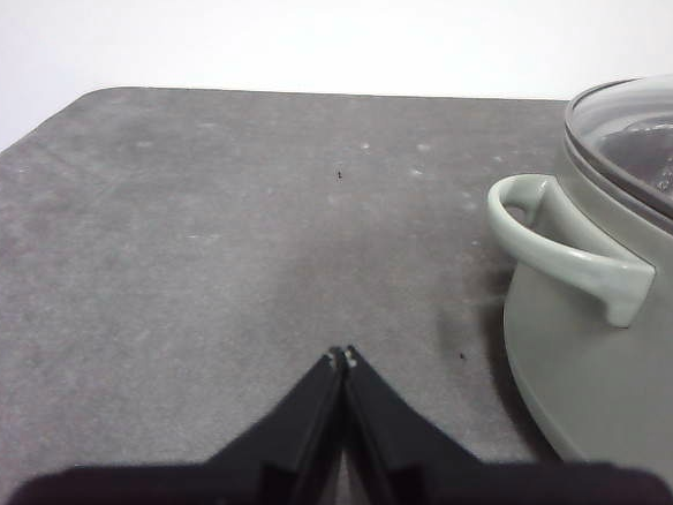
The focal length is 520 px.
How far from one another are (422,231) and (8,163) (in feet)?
1.335

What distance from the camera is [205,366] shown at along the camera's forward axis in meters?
0.295

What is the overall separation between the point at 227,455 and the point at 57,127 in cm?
63.1

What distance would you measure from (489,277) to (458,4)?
1.536 feet

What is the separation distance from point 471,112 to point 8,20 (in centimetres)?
62.3

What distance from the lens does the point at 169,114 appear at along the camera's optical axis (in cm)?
65.4

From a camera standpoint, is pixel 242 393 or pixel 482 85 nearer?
pixel 242 393

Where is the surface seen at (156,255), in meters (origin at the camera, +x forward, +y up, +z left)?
(0.387, -0.002, 0.132)

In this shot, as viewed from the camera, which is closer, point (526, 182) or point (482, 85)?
point (526, 182)

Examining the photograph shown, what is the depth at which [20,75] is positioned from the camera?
734mm

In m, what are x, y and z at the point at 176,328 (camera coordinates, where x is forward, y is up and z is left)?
(0.321, -0.046, 0.097)

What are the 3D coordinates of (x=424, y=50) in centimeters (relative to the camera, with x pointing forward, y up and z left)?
(71.9, 27.6, -12.0)

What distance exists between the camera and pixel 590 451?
208 mm

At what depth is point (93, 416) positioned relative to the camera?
26.4 centimetres

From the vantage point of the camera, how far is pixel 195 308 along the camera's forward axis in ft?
1.107

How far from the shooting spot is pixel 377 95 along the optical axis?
0.747 meters

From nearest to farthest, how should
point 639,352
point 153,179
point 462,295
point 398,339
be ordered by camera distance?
point 639,352
point 398,339
point 462,295
point 153,179

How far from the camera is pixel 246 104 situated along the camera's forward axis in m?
0.696

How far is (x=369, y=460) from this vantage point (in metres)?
0.087

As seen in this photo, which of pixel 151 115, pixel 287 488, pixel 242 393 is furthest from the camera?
pixel 151 115

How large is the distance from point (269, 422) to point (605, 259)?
134 mm

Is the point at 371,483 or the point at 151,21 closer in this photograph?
the point at 371,483

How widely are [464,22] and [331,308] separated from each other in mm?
527
